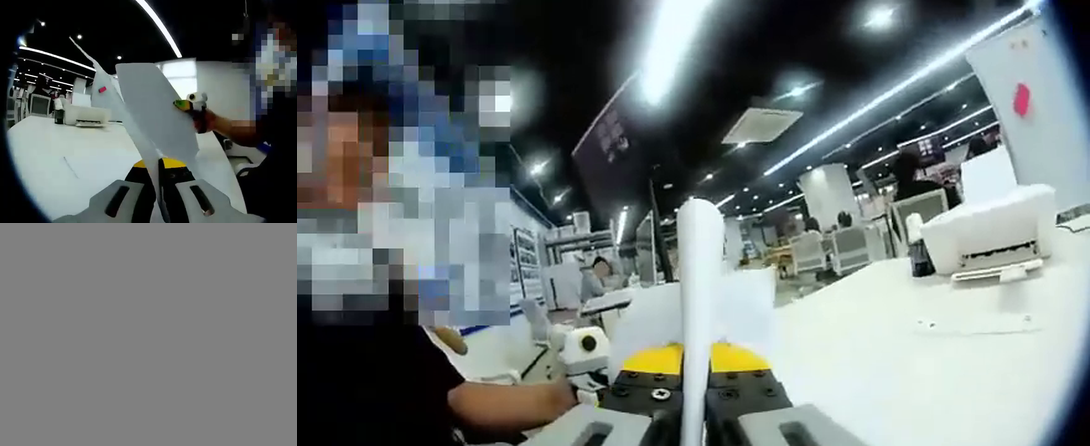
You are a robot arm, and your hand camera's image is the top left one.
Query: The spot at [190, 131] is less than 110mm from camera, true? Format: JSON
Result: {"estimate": false}
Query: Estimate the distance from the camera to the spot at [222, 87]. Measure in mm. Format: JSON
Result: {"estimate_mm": 2048}
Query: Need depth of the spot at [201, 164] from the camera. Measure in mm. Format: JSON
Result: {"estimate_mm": 245}
